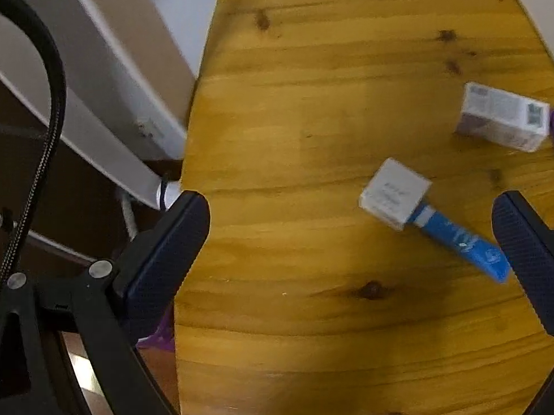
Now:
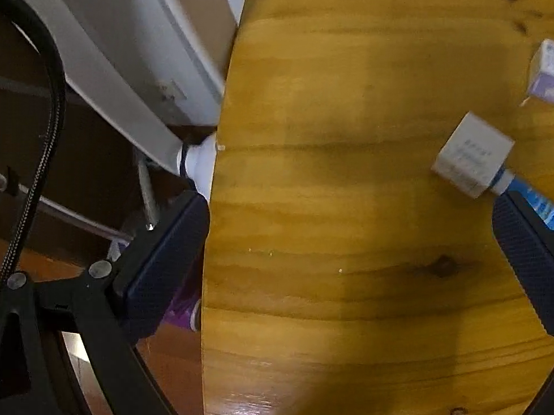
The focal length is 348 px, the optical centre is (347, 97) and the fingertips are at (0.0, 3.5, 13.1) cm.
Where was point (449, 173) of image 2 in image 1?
[373, 211]
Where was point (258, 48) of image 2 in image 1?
[214, 102]
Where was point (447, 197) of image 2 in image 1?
[377, 230]
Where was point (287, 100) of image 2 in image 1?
[240, 149]
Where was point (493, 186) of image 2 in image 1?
[413, 221]
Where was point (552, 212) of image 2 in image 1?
[473, 241]
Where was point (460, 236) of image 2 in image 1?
[389, 264]
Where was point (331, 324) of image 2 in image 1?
[283, 339]
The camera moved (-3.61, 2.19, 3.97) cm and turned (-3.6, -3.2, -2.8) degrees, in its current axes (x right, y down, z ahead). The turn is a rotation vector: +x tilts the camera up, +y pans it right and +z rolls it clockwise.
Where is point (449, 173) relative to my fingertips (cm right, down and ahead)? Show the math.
Same point in image 1: (373, 211)
Lens distortion: small
Corrected for the turn = (373, 211) rotated by (3.6, 3.2, 2.8) degrees = (387, 189)
Parallax in x = 387 - 449 = -62 px
Pixels from centre = 387 - 347 = 40 px
Depth = (focal length · move right - pixels from centre · move ahead) / parallax = (348 · (-3.61) - 40 · 3.97) / (-62) = (-1256.28 - 158.8) / (-62) = -1415.08 / (-62) = 22.8 cm
Right of the camera ≈ 7.1 cm
Down from the camera ≈ 5.3 cm
From the fingertips = (right, down, depth) - fingertips = (7.1, 5.3, 22.8) - (0.0, 3.5, 13.1) = (7.1, 1.8, 9.7) cm
Is that point where the fingertips would close? no
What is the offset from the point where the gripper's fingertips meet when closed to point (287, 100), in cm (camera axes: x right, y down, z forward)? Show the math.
Same point in image 1: (240, 149)
Lens distortion: too large to triangulate
Depth by eye ≈ 27.8 cm
Right of the camera = (x - centre x) · depth / focal length = (287 - 347) · 27.8 / 348 = -4.8 cm
Down from the camera = (y - centre y) · depth / focal length = (100 - 97) · 27.8 / 348 = 0.2 cm
From the fingertips = (right, down, depth) - fingertips = (-4.8, 0.2, 27.8) - (0.0, 3.5, 13.1) = (-4.8, -3.3, 14.7) cm
Is that point where the fingertips would close? no
